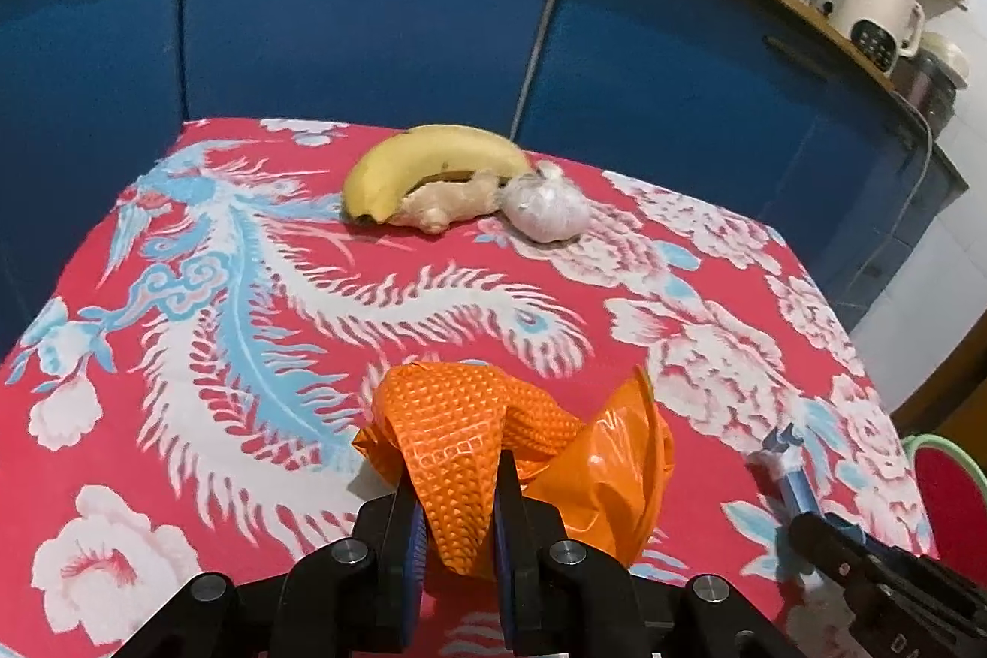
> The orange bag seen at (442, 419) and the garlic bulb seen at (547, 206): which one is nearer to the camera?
orange bag
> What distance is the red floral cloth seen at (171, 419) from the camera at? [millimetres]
151
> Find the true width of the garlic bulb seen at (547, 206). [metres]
0.050
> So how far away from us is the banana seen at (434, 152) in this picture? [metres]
0.275
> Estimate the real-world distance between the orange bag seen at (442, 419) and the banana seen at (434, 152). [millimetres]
217
